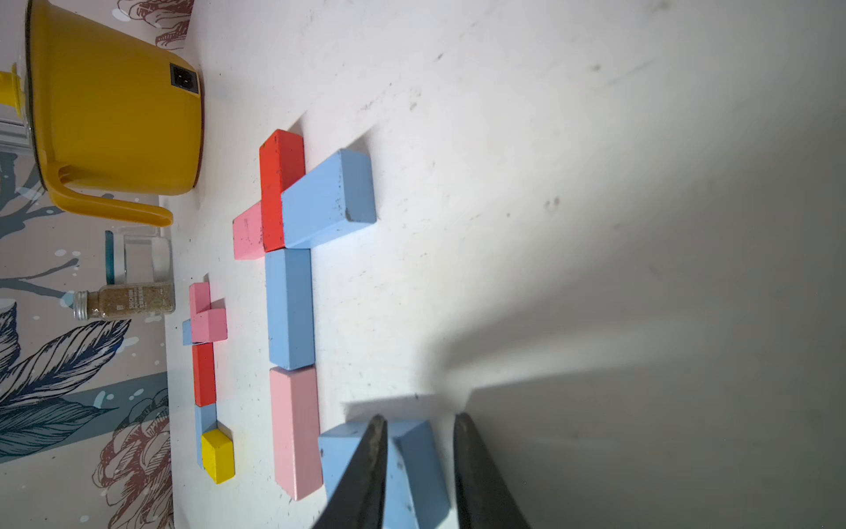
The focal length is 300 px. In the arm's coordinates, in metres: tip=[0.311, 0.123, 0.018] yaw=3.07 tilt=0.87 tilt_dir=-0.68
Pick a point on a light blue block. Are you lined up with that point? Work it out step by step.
Light blue block: at (286, 263)
Going straight down, the gripper lands at: (444, 418)
Gap right in the image ≈ -0.096 m
Gap up in the image ≈ 0.048 m
Image right, in the arm's axes = (cos(yaw), sin(yaw)) = (cos(3.07), sin(3.07)) = (-0.997, 0.072)
Image up, in the arm's axes = (-sin(yaw), cos(yaw)) = (-0.072, -0.997)
Move = gap right · image right + gap up · image up = -0.096 · (-0.997, 0.072) + 0.048 · (-0.072, -0.997) = (0.092, -0.055) m
Goal = tip + move = (0.311, 0.123) + (0.092, -0.055) = (0.403, 0.068) m
Length of the move = √(0.092² + (-0.055)²) = 0.107 m
Lined up (within 0.02 m)? 0.107 ≥ 0.02, so no
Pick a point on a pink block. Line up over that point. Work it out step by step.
Pink block: at (298, 467)
Going straight down, the gripper lands at: (444, 418)
Gap right in the image ≈ -0.087 m
Gap up in the image ≈ -0.050 m
Image right, in the arm's axes = (cos(yaw), sin(yaw)) = (cos(3.07), sin(3.07)) = (-0.997, 0.072)
Image up, in the arm's axes = (-sin(yaw), cos(yaw)) = (-0.072, -0.997)
Move = gap right · image right + gap up · image up = -0.087 · (-0.997, 0.072) + (-0.050) · (-0.072, -0.997) = (0.090, 0.044) m
Goal = tip + move = (0.311, 0.123) + (0.090, 0.044) = (0.401, 0.167) m
Length of the move = √(0.090² + 0.044²) = 0.100 m
Already lined up (within 0.02 m)? 0.100 ≥ 0.02, so no
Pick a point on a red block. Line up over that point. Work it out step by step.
Red block: at (280, 153)
Going straight down, the gripper lands at: (444, 418)
Gap right in the image ≈ -0.103 m
Gap up in the image ≈ 0.104 m
Image right, in the arm's axes = (cos(yaw), sin(yaw)) = (cos(3.07), sin(3.07)) = (-0.997, 0.072)
Image up, in the arm's axes = (-sin(yaw), cos(yaw)) = (-0.072, -0.997)
Move = gap right · image right + gap up · image up = -0.103 · (-0.997, 0.072) + 0.104 · (-0.072, -0.997) = (0.095, -0.111) m
Goal = tip + move = (0.311, 0.123) + (0.095, -0.111) = (0.406, 0.012) m
Length of the move = √(0.095² + (-0.111)²) = 0.146 m
Already lined up (within 0.02 m)? 0.146 ≥ 0.02, so no
